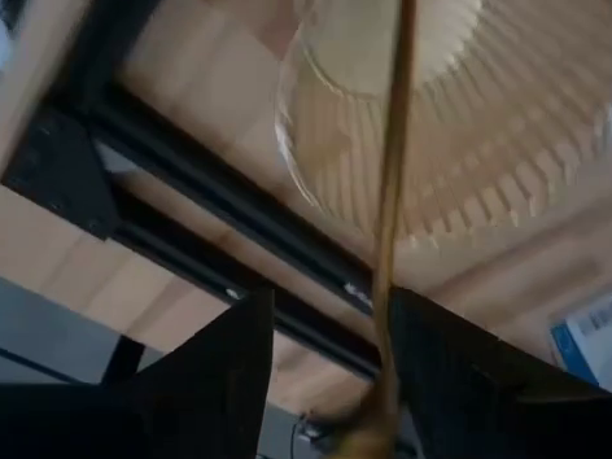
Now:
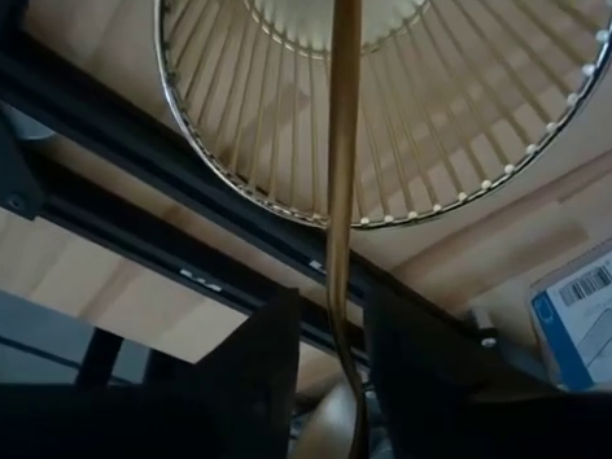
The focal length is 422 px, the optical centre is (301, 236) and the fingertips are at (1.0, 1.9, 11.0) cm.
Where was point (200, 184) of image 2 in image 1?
[253, 212]
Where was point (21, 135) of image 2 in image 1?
[107, 168]
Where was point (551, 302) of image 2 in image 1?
[570, 332]
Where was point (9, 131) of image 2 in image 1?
[99, 165]
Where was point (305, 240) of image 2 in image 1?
[339, 264]
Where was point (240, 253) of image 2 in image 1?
[280, 275]
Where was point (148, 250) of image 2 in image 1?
[199, 271]
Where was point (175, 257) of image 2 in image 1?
[222, 277]
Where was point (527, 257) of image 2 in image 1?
[545, 289]
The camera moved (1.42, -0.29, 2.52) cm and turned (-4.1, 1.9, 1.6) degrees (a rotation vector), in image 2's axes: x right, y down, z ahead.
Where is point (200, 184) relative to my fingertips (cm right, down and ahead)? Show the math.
In image 1: (253, 212)
Lens distortion: small
With the camera's turn undone = (253, 212) rotated by (4.1, -1.9, -1.6) degrees = (237, 183)
Disparity in x = 237 - 200 = 37 px
Pixels from centre = 237 - 301 = -64 px
Depth = (focal length * move right - pixels from centre * move ahead) / disparity = (422 * 1.42 - (-64) * 2.52) / 37 = (599.24 - (-161.28)) / 37 = 760.52 / 37 = 20.6 cm
Right of the camera = (x - centre x) * depth / focal length = (200 - 301) * 20.6 / 422 = -4.9 cm
Down from the camera = (y - centre y) * depth / focal length = (184 - 236) * 20.6 / 422 = -2.5 cm
Offset = (right, down, depth) - fingertips = (-4.9, -2.5, 20.6) - (1.0, 1.9, 11.0) = (-5.9, -4.4, 9.6) cm
If I closed now, would that point be between the fingertips? no
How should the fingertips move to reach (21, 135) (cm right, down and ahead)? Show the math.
In image 1: (107, 168)
Lens distortion: small
With the camera's turn undone = (107, 168) rotated by (4.1, -1.9, -1.6) degrees = (85, 141)
Disparity in x = 85 - 21 = 64 px
Pixels from centre = 85 - 301 = -216 px
Depth = (focal length * move right - pixels from centre * move ahead) / disparity = (422 * 1.42 - (-216) * 2.52) / 64 = (599.24 - (-544.32)) / 64 = 1143.56 / 64 = 17.9 cm
Right of the camera: about -12.1 cm
Down from the camera: about -4.3 cm
Offset = (right, down, depth) - fingertips = (-12.1, -4.3, 17.9) - (1.0, 1.9, 11.0) = (-13.1, -6.2, 6.9) cm
If I closed now, would that point be between the fingertips? no
